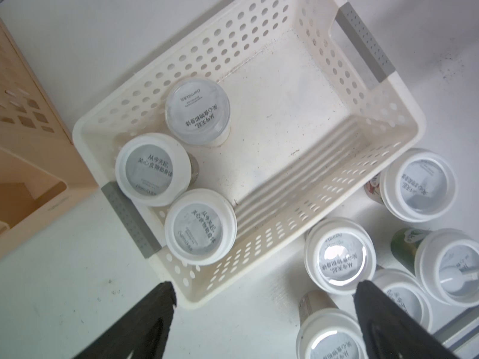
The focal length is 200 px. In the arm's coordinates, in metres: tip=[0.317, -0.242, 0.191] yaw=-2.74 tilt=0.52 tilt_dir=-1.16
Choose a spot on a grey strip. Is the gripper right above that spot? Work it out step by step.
Grey strip: pixel (147, 243)
Going straight down, the gripper lands at: (267, 224)
Offset right in the picture ≈ -0.115 m
Offset up in the picture ≈ -0.004 m
Picture right, in the arm's axes = (cos(yaw), sin(yaw)) = (cos(-2.74), sin(-2.74)) = (-0.920, -0.391)
Picture up, in the arm's axes = (-sin(yaw), cos(yaw)) = (0.391, -0.920)
Move = offset right × picture right + offset up × picture up = -0.115 × (-0.920, -0.391) + (-0.004) × (0.391, -0.920) = (0.104, 0.049) m
New position = tip + move = (0.317, -0.242) + (0.104, 0.049) = (0.421, -0.193) m
Distance to move = √(0.104² + 0.049²) = 0.115 m
Lined up (within 0.02 m)? 0.115 ≥ 0.02, so no
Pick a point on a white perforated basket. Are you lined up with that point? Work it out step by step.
White perforated basket: pixel (318, 131)
Going straight down, the gripper lands at: (267, 224)
Offset right in the picture ≈ 0.072 m
Offset up in the picture ≈ 0.116 m
Picture right, in the arm's axes = (cos(yaw), sin(yaw)) = (cos(-2.74), sin(-2.74)) = (-0.920, -0.391)
Picture up, in the arm's axes = (-sin(yaw), cos(yaw)) = (0.391, -0.920)
Move = offset right × picture right + offset up × picture up = 0.072 × (-0.920, -0.391) + 0.116 × (0.391, -0.920) = (-0.021, -0.135) m
New position = tip + move = (0.317, -0.242) + (-0.021, -0.135) = (0.296, -0.377) m
Distance to move = √((-0.021)² + (-0.135)²) = 0.137 m
Lined up (within 0.02 m)? 0.137 ≥ 0.02, so no
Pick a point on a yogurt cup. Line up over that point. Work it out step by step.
Yogurt cup: pixel (450, 263)
Going straight down, the gripper lands at: (267, 224)
Offset right in the picture ≈ 0.190 m
Offset up in the picture ≈ -0.030 m
Picture right, in the arm's axes = (cos(yaw), sin(yaw)) = (cos(-2.74), sin(-2.74)) = (-0.920, -0.391)
Picture up, in the arm's axes = (-sin(yaw), cos(yaw)) = (0.391, -0.920)
Move = offset right × picture right + offset up × picture up = 0.190 × (-0.920, -0.391) + (-0.030) × (0.391, -0.920) = (-0.187, -0.047) m
New position = tip + move = (0.317, -0.242) + (-0.187, -0.047) = (0.130, -0.289) m
Distance to move = √((-0.187)² + (-0.047)²) = 0.193 m
Lined up to begin with (within 0.02 m)? 0.193 ≥ 0.02, so no
